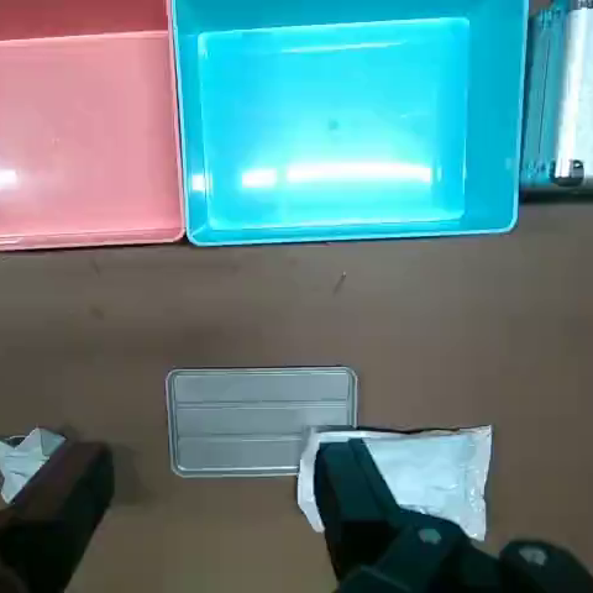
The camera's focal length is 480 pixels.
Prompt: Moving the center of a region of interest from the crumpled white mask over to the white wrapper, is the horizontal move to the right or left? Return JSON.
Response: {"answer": "right"}

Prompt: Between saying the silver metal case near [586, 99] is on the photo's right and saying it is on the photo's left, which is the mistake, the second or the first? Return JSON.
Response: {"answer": "the second"}

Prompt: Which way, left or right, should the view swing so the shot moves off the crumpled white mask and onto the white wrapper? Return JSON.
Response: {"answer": "right"}

